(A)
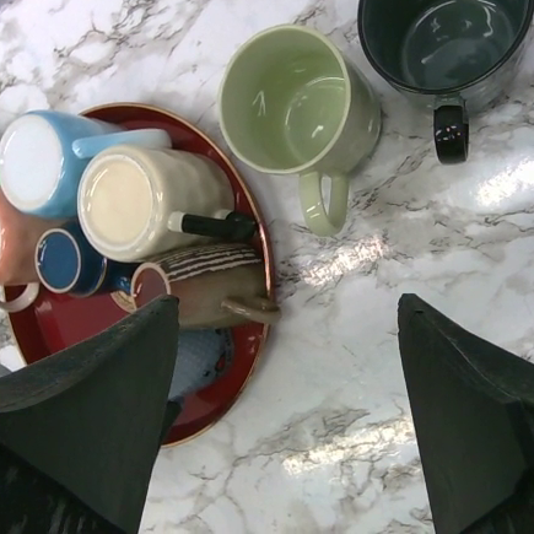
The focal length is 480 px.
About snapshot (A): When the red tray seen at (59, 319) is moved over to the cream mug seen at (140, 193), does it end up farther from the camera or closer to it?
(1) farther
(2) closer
2
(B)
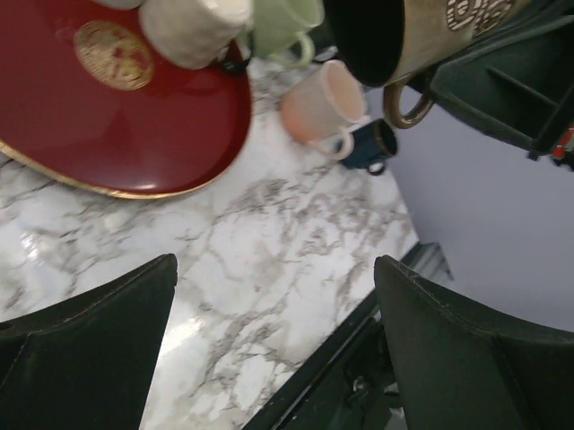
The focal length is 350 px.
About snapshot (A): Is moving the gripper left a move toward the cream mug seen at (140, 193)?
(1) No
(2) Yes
2
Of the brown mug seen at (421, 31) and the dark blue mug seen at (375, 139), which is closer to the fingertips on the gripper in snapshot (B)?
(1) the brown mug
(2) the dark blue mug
1
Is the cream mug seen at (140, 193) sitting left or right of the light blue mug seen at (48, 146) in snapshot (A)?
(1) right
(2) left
1
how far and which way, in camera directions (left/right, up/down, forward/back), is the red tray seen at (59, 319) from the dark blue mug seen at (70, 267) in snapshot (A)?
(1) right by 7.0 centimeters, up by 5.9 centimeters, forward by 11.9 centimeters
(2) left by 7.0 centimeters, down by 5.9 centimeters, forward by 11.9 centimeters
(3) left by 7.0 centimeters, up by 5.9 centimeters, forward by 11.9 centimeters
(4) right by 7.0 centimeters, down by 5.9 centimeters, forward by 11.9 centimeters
2
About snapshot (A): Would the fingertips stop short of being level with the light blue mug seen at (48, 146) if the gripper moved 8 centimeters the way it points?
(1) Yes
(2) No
1
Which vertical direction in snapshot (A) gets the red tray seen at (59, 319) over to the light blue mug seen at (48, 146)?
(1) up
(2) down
1
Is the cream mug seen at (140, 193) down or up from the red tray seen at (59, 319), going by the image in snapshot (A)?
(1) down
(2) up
2
